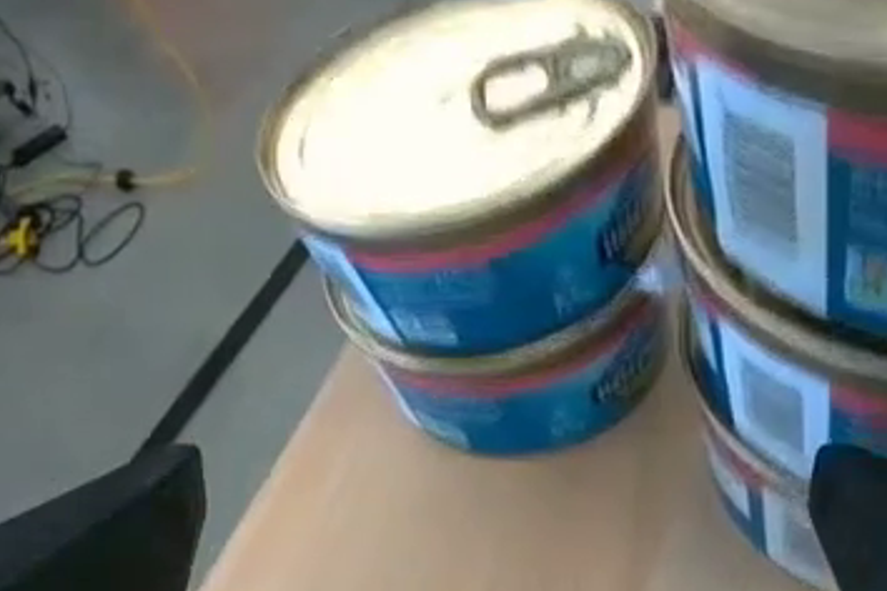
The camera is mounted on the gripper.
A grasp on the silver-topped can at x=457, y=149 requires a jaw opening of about seven centimetres.
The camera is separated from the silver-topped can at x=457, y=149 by sixteen centimetres.
